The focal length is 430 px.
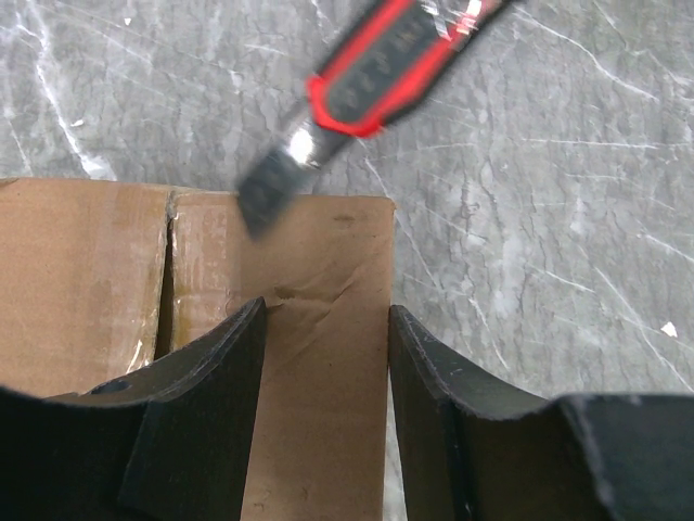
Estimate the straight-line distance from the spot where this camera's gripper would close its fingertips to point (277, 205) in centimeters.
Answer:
4.2

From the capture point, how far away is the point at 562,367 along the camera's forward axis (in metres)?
0.246

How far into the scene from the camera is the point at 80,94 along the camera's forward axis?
269mm

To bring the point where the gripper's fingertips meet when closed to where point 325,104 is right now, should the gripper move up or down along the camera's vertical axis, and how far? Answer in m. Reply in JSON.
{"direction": "up", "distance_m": 0.066}

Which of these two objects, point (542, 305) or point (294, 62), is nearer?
point (542, 305)

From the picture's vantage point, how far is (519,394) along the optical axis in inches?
2.93

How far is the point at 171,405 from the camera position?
2.66 inches

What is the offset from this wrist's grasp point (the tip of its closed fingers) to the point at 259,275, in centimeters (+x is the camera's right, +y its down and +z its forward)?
(-2.4, -1.3, 0.1)

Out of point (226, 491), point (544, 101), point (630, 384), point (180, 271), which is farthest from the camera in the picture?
point (544, 101)

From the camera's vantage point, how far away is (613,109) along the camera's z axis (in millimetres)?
276

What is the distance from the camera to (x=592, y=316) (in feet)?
0.826

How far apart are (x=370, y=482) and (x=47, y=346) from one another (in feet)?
0.386

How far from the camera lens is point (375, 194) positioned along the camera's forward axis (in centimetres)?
26.1

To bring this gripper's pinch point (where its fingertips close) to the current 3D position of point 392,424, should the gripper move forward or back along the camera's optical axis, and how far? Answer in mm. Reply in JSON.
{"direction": "forward", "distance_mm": 84}

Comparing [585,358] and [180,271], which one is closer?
[180,271]

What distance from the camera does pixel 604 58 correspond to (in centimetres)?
28.2

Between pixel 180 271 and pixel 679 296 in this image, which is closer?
pixel 180 271

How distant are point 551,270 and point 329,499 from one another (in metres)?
0.190

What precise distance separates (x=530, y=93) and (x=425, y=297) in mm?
153

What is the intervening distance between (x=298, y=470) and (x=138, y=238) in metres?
0.096

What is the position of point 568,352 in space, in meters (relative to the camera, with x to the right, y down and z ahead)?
(0.131, 0.052, 0.248)

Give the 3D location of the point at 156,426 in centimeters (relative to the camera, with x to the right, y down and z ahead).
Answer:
(-2.8, 2.4, 6.2)

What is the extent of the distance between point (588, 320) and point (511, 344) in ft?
0.163

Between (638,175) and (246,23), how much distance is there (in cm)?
27.3

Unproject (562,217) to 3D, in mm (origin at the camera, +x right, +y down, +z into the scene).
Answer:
(134, -28, 262)

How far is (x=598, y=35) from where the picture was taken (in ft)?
0.935

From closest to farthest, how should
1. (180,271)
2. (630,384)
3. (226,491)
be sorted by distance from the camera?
1. (226,491)
2. (180,271)
3. (630,384)
